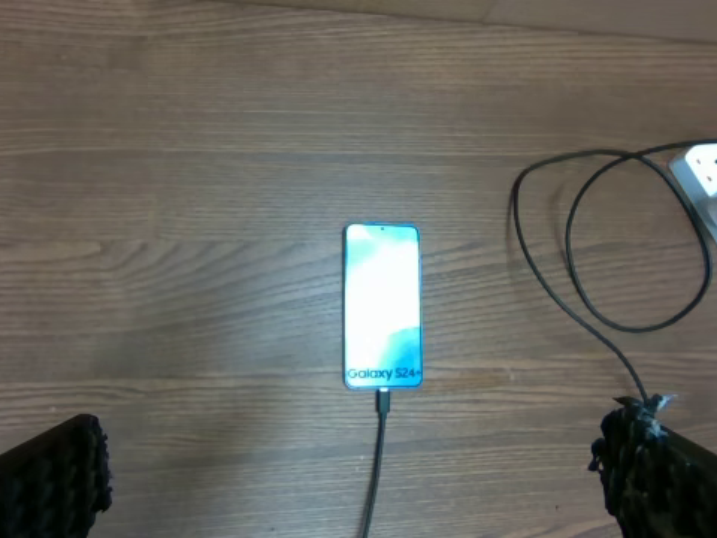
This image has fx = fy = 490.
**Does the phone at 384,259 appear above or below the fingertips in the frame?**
above

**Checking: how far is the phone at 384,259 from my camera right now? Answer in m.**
0.477 m

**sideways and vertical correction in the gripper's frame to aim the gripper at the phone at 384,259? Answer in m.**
0.043 m to the right, 0.128 m down

